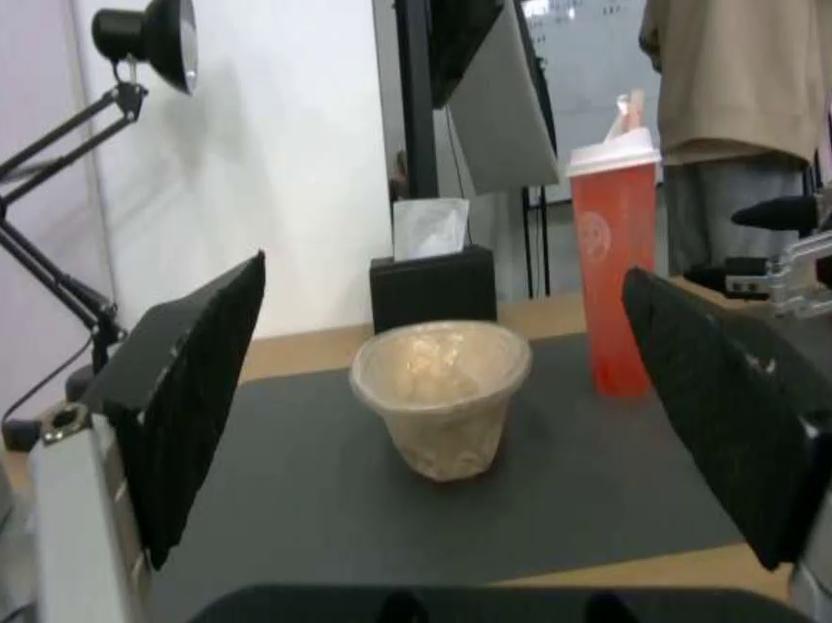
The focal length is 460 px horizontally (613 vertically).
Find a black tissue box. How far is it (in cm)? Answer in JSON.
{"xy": [444, 288], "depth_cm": 72.7}
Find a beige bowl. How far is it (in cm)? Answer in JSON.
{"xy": [441, 380], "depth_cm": 46.2}
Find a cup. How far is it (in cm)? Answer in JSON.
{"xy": [613, 173], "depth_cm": 41.8}
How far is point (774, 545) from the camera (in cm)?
8.0
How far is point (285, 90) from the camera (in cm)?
85.3
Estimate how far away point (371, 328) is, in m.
0.85
